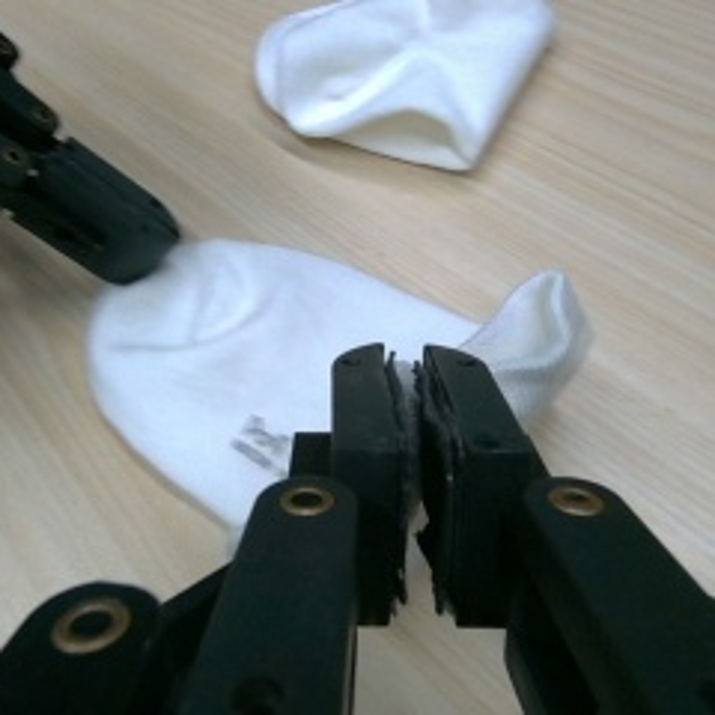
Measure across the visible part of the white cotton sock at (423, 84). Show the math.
Real size: about 9.3 cm
Edges: (260, 84), (522, 84)
Apparent size = 522 - 260 = 262 px
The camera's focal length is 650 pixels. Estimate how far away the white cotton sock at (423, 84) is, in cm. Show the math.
Depth = focal length * real size / apparent size = 650 * 9.3 / 262 = 23.1 cm
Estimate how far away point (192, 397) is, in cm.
17.5
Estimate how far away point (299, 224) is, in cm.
20.7
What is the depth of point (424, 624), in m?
0.142
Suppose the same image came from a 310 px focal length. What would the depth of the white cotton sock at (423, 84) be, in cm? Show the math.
Depth = focal length * real size / apparent size = 310 * 9.3 / 262 = 11.0 cm
